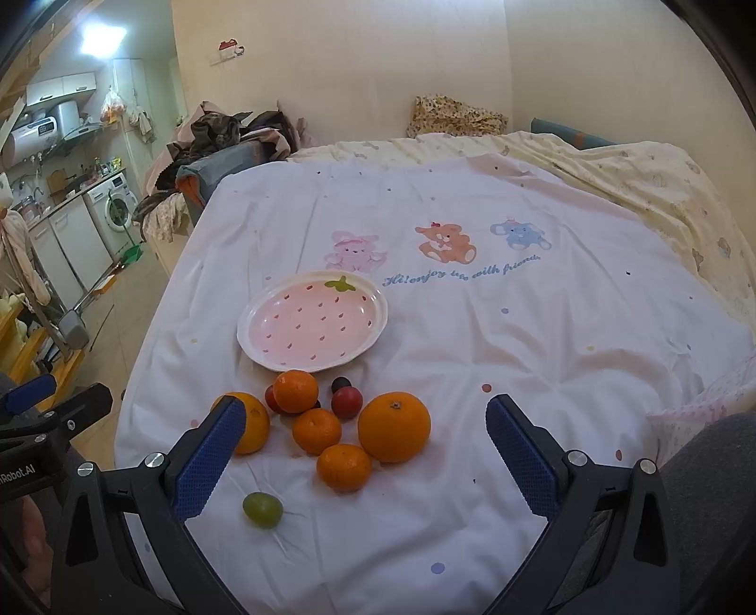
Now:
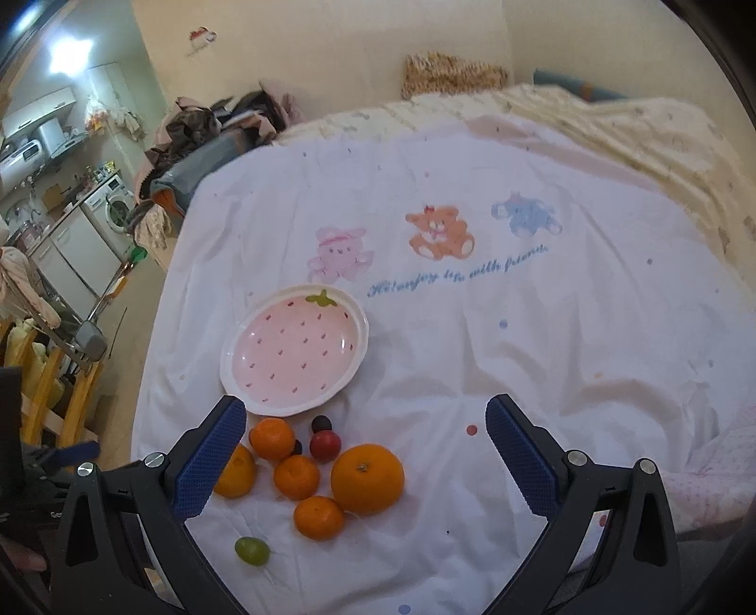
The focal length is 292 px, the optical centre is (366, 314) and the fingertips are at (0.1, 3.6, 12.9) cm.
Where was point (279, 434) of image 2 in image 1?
[305, 382]
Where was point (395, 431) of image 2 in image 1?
[415, 389]
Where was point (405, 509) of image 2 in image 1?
[430, 457]
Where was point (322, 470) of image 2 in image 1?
[342, 425]
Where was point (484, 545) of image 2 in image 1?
[511, 493]
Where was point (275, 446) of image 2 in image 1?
[301, 392]
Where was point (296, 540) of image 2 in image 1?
[313, 497]
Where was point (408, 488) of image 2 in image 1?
[433, 437]
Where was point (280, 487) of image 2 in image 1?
[299, 440]
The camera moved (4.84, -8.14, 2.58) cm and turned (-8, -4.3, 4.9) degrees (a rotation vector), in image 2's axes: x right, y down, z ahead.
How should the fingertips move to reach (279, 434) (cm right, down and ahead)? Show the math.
Match in image 1: (305, 382)
Lens distortion: too large to triangulate
Depth ≈ 24.8 cm
Right of the camera ≈ -8.1 cm
Down from the camera ≈ 11.1 cm
From the fingertips = (right, down, depth) - fingertips = (-8.1, 11.1, 24.8) - (0.1, 3.6, 12.9) = (-8.2, 7.5, 11.9) cm
If I closed now, would that point be between the fingertips? no
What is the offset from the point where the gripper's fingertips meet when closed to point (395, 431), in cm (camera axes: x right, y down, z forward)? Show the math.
Match in image 1: (415, 389)
Lens distortion: small
Corrected for the turn = (415, 389) rotated by (8, 4.3, -4.9) degrees = (441, 342)
Parallax in y = 342 - 431 = -89 px
Pixels from centre = 342 - 314 = 28 px
Depth = (focal length × move down - pixels from centre × move ahead) / parallax = (292 × (-8.14) - 28 × 2.58) / (-89) = (-2376.88 - 72.24) / (-89) = -2449.12 / (-89) = 27.5 cm
Right of the camera ≈ 2.9 cm
Down from the camera ≈ 11.7 cm
From the fingertips = (right, down, depth) - fingertips = (2.9, 11.7, 27.5) - (0.1, 3.6, 12.9) = (2.8, 8.1, 14.6) cm
If I closed now, would that point be between the fingertips? no
